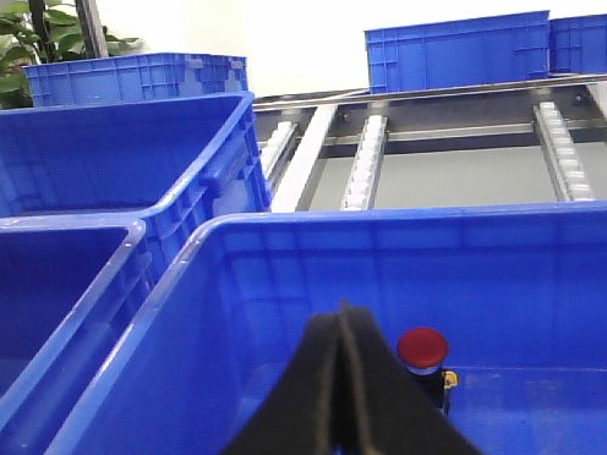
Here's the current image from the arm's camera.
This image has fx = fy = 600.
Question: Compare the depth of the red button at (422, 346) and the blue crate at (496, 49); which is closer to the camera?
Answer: The nearer one is the red button.

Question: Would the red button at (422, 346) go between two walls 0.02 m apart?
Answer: No.

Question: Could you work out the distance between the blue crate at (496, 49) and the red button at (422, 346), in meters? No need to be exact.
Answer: Looks like 1.2 m.

